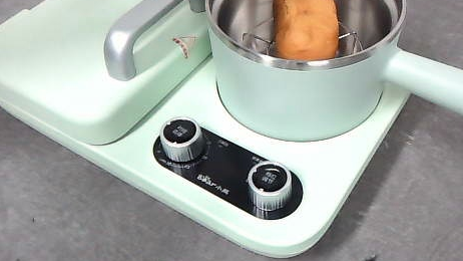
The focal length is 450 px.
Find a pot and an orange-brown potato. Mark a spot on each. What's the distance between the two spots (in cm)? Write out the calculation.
Pot: at (305, 79), depth ≈ 32.4 cm
Orange-brown potato: at (307, 19), depth ≈ 34.9 cm
Difference across the image ≈ 5.1 cm
Depth difference = 34.9 − 32.4 = 2.5 cm
Straight-line distance = √(difference across the image² + depth difference²) = √(5.1² + 2.5²) = 5.7 cm
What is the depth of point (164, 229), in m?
0.40
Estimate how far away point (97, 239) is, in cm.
39.0
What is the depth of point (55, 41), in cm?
41.1
